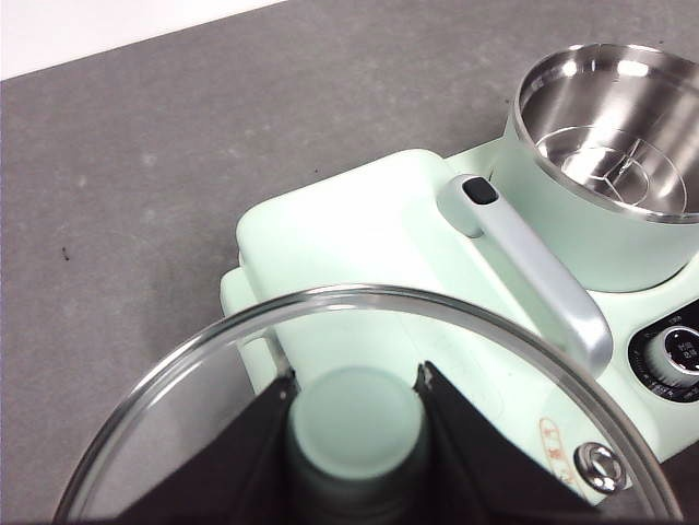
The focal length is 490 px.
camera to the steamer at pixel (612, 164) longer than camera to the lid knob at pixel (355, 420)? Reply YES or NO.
YES
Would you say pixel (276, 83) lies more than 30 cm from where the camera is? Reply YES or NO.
YES
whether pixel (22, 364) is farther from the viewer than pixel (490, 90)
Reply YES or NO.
NO
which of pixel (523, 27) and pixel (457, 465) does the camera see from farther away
pixel (523, 27)
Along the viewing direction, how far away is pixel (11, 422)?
about 35.1 cm
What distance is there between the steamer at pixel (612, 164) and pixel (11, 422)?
about 48.1 cm
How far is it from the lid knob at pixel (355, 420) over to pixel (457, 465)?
about 2.6 cm
